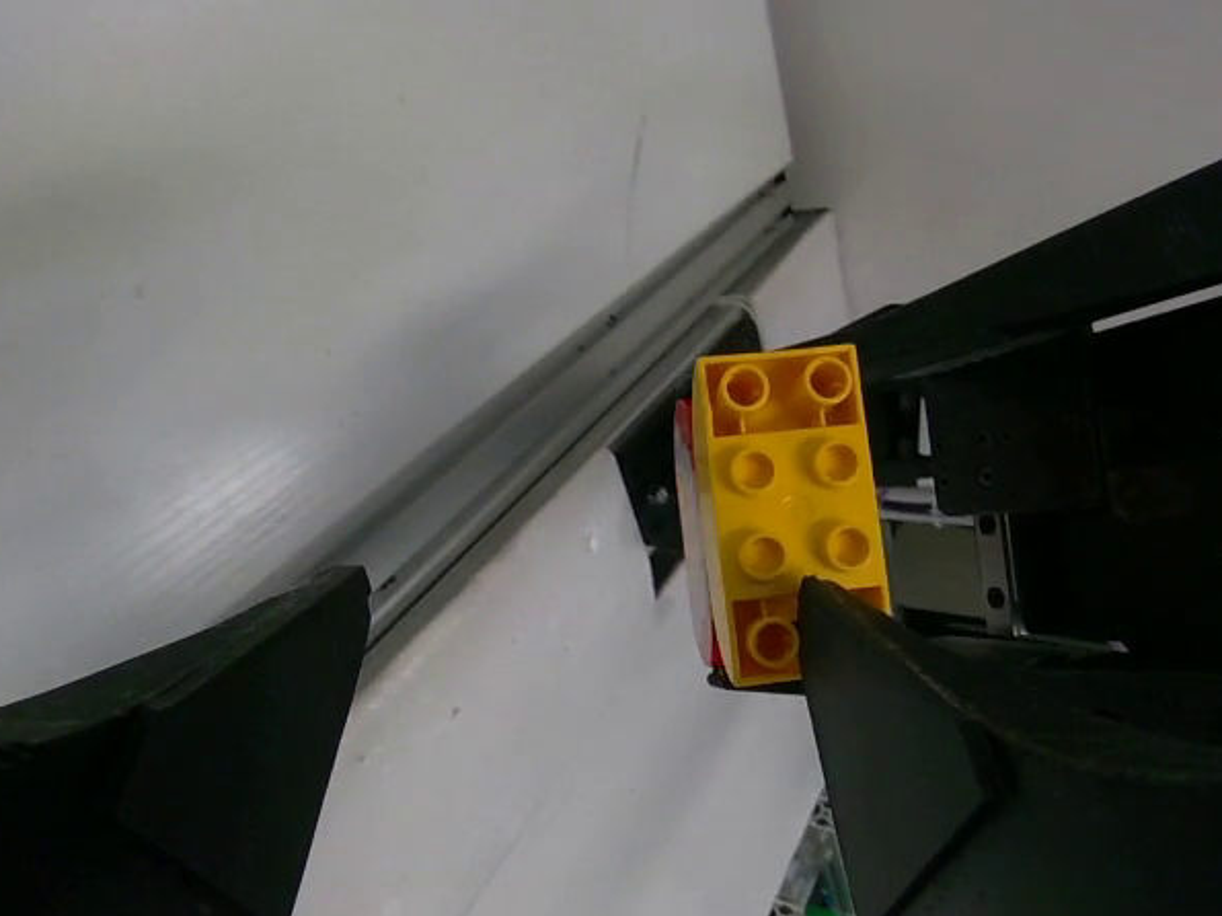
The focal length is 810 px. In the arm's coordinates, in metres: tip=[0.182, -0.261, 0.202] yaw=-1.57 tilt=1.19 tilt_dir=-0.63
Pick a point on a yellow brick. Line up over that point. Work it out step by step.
Yellow brick: pixel (785, 481)
Going straight down, the gripper lands at: (107, 537)
Offset right in the picture ≈ 0.029 m
Offset up in the picture ≈ 0.020 m
Picture right, in the arm's axes = (cos(yaw), sin(yaw)) = (cos(-1.57), sin(-1.57)) = (0.001, -1.000)
Picture up, in the arm's axes = (-sin(yaw), cos(yaw)) = (1.000, 0.001)
Move = offset right × picture right + offset up × picture up = 0.029 × (0.001, -1.000) + 0.020 × (1.000, 0.001) = (0.020, -0.029) m
Target = tip + move = (0.182, -0.261) + (0.020, -0.029) = (0.202, -0.290) m
Length of the move = √(0.020² + (-0.029)²) = 0.035 m
Already lined up (within 0.02 m)? 0.035 ≥ 0.02, so no
